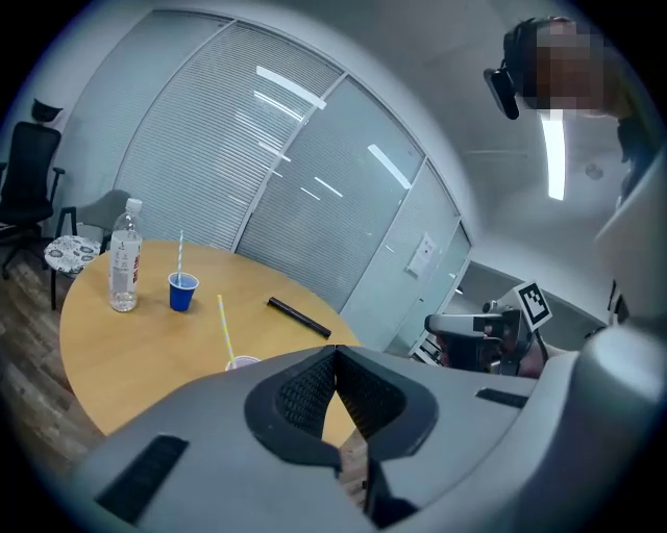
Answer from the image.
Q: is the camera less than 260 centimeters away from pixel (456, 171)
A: Yes
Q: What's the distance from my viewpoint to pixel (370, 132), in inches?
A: Roughly 41.3 inches
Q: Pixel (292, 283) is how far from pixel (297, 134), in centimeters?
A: Roughly 101.9 centimeters
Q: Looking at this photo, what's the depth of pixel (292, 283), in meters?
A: Roughly 0.932 meters
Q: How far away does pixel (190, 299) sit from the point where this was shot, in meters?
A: Roughly 0.307 meters
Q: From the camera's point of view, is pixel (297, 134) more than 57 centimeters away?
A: Yes
